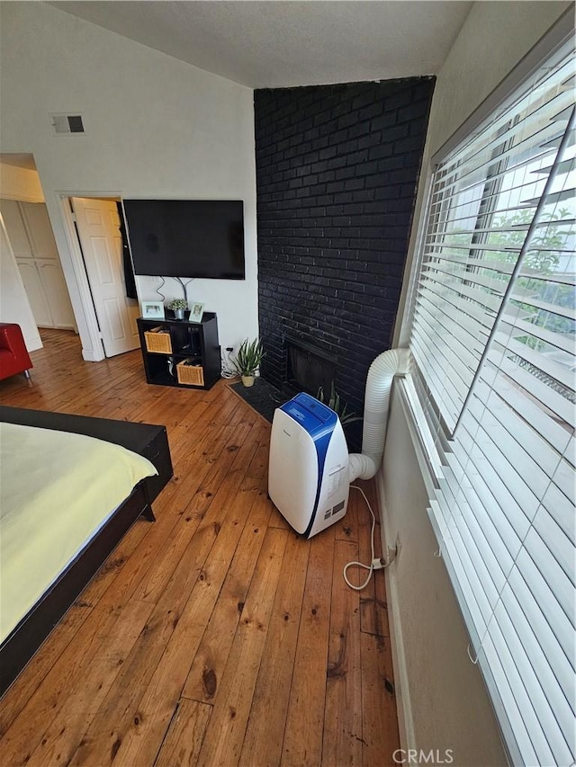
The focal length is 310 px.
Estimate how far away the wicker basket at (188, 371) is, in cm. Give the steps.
Endpoints: (176, 373), (203, 373)
Physical span ~ 29.1 cm
Apparent span = 203 - 176 = 27 px
Depth = focal length * physical span / apparent span = 310 * 29.1 / 27 = 334.1 cm
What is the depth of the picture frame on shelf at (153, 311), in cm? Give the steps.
Endpoints: (141, 310), (164, 310)
Physical span ~ 24.9 cm
Apparent span = 164 - 141 = 23 px
Depth = focal length * physical span / apparent span = 310 * 24.9 / 23 = 335.6 cm
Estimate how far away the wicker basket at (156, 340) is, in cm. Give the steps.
Endpoints: (144, 340), (171, 340)
Physical span ~ 28.5 cm
Apparent span = 171 - 144 = 27 px
Depth = focal length * physical span / apparent span = 310 * 28.5 / 27 = 327.2 cm
